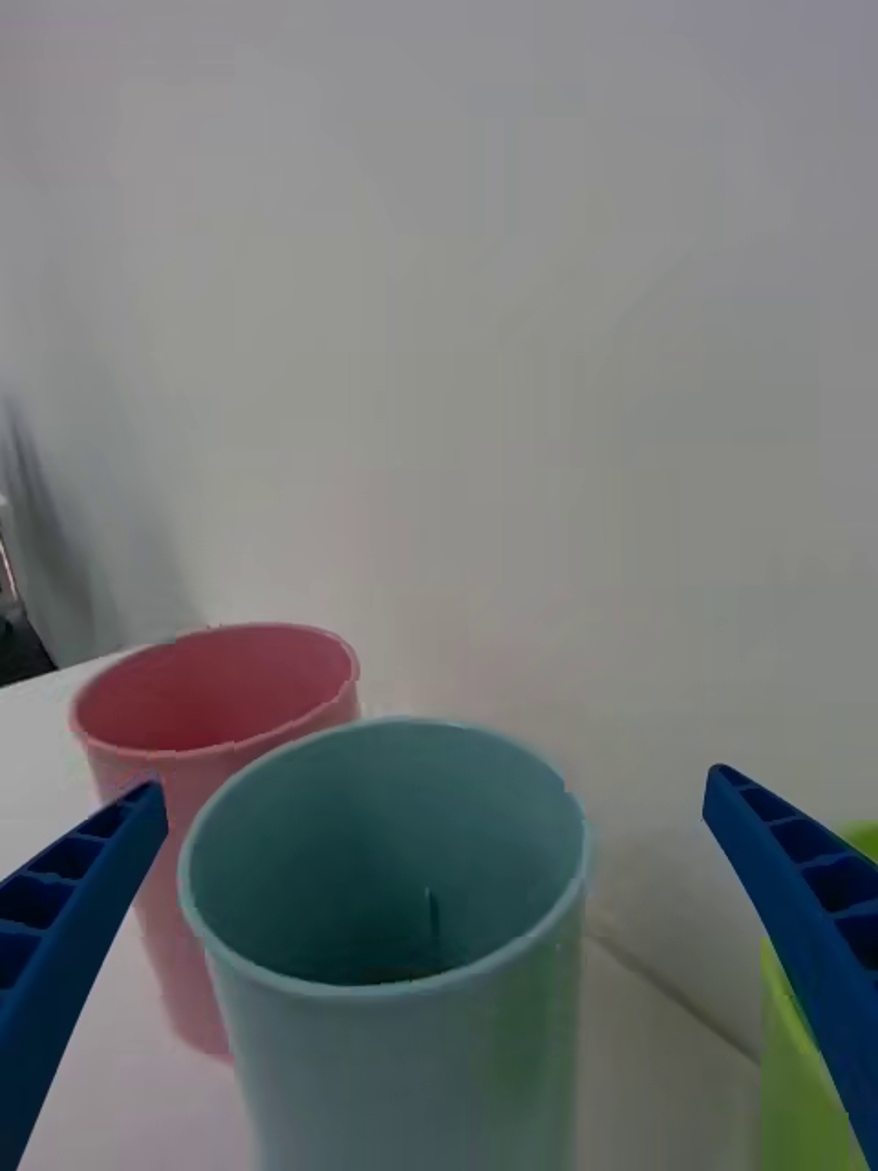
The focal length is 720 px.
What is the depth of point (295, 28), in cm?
49.5
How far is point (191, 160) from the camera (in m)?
0.668
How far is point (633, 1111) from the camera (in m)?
0.388
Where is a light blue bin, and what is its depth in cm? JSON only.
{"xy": [379, 945], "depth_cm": 39.6}
